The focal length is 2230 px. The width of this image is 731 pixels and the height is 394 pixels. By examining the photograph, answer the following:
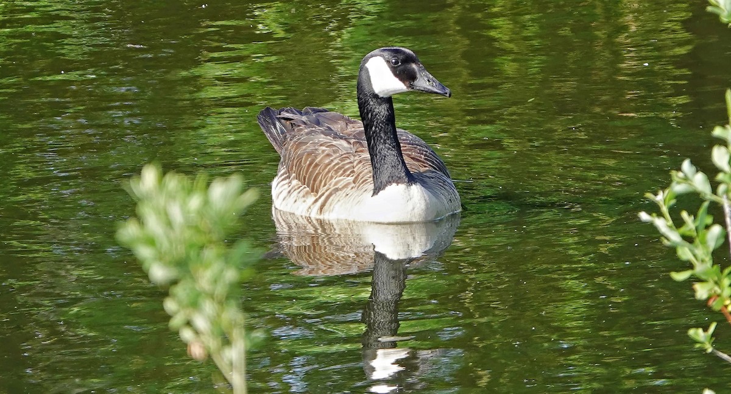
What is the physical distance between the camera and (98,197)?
19.9m

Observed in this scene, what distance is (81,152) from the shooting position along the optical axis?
74.9 feet

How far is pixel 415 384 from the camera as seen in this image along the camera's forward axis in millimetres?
11844

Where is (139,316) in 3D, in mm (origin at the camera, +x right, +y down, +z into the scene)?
(-1472, 777, 14516)

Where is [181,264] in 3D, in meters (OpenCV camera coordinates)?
(-0.43, 0.16, 5.23)

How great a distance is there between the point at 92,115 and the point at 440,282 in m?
11.0

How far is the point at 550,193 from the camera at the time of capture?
19.4m

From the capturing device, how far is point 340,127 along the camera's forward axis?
2212 centimetres

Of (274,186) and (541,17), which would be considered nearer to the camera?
(274,186)

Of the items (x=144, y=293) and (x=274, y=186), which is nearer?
(x=144, y=293)

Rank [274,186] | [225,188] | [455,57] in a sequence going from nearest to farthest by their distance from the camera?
[225,188] < [274,186] < [455,57]

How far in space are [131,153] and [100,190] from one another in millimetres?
2283

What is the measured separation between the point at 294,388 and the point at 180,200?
6930mm

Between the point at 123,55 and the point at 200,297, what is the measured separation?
26.4 meters

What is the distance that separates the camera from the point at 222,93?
27.4 metres

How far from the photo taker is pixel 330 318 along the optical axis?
14.2 meters

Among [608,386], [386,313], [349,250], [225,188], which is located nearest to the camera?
[225,188]

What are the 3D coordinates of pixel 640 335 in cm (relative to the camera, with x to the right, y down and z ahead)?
(159, 80, 1290)

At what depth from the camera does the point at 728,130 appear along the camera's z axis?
6.78m

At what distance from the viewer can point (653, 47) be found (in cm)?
2920

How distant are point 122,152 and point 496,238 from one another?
21.0ft

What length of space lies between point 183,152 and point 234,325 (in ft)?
56.3
